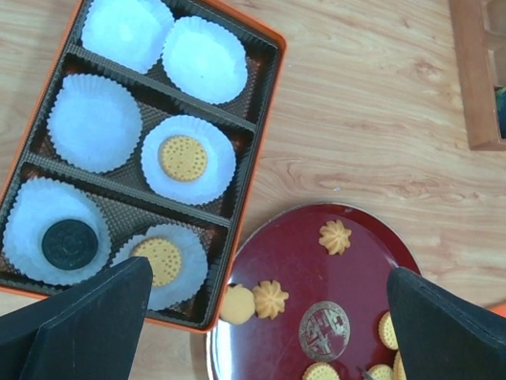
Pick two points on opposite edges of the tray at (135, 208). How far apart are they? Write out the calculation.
True span ≈ 20.0 cm
Edge pixels: (31, 120), (250, 180)
Span in the image = √((250 - 31)² + (180 - 120)²) = 227 px
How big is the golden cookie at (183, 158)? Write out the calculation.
True span ≈ 4.8 cm
Edge pixels: (160, 158), (207, 158)
Span in the image = 207 - 160 = 47 px
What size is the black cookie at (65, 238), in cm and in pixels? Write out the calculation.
True span ≈ 4.4 cm
Edge pixels: (58, 222), (80, 267)
Span in the image = √((80 - 58)² + (267 - 222)²) = 50 px
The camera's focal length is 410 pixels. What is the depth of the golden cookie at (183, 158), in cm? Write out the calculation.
Distance from the camera = focal length × true span / span in the image = 410 × 4.8 / 47 = 41.9 cm
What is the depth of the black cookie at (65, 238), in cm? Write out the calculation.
Distance from the camera = focal length × true span / span in the image = 410 × 4.4 / 50 = 36.1 cm
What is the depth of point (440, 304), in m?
0.10
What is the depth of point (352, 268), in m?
0.51
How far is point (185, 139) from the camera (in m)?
0.42
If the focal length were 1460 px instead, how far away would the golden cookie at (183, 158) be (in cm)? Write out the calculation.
Distance from the camera = focal length × true span / span in the image = 1460 × 4.8 / 47 = 149.1 cm
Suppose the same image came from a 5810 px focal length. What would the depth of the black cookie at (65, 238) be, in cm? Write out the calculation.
Distance from the camera = focal length × true span / span in the image = 5810 × 4.4 / 50 = 511.3 cm
